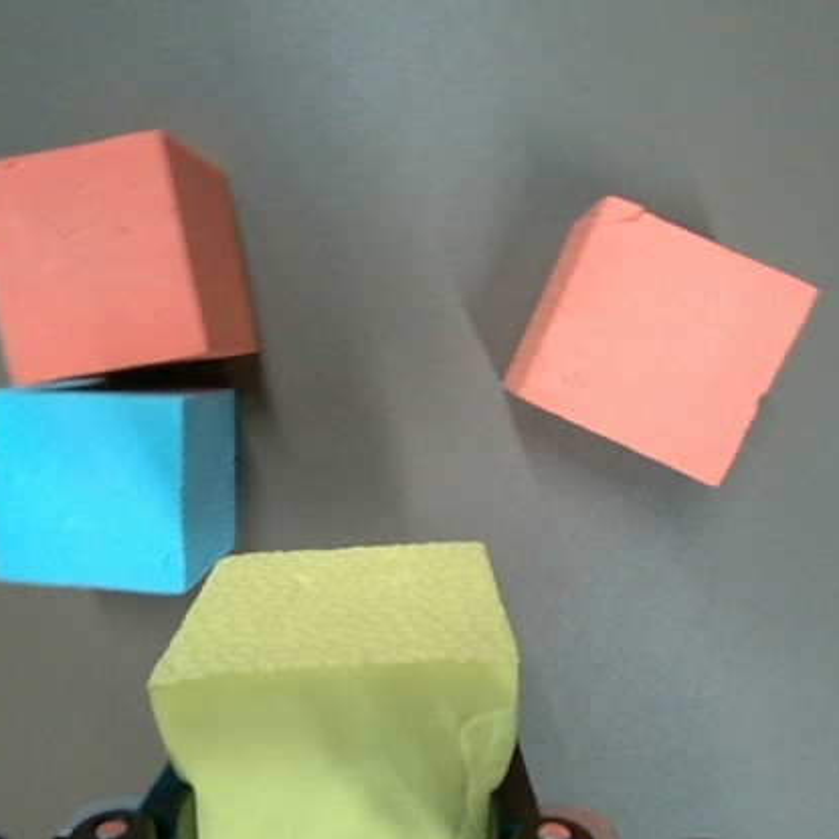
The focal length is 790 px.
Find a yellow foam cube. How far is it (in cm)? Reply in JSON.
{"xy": [336, 688], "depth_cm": 12.1}
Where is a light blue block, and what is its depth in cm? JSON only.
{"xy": [106, 484], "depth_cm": 23.1}
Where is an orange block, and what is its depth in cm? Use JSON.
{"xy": [660, 338], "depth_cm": 21.1}
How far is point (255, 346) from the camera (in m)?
0.277
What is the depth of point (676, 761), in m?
0.299
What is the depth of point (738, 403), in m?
0.213
